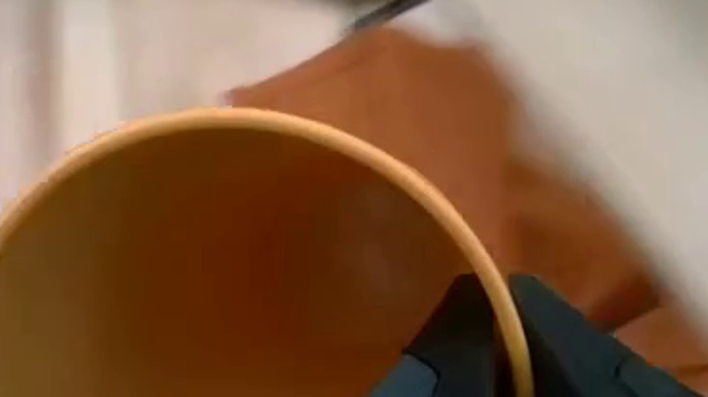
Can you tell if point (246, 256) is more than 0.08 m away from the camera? Yes
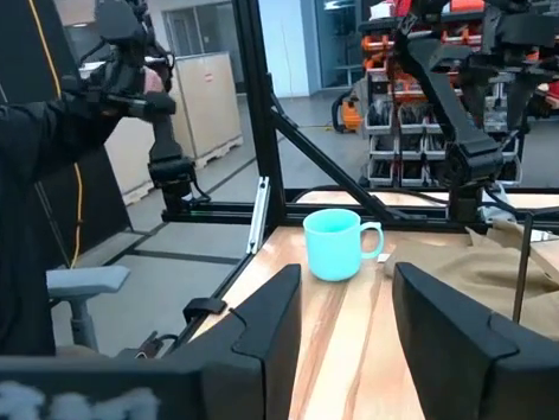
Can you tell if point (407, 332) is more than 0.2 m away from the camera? No
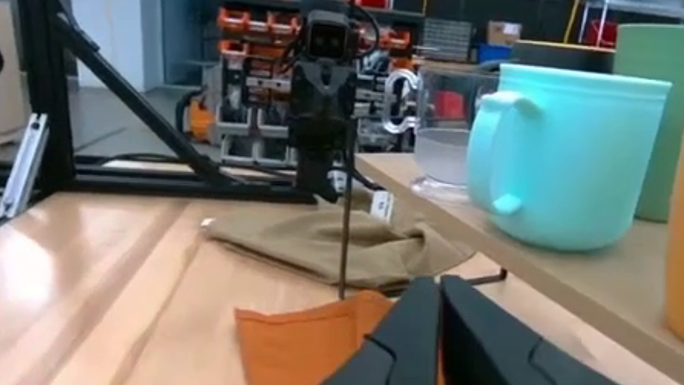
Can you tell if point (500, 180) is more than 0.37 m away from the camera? No
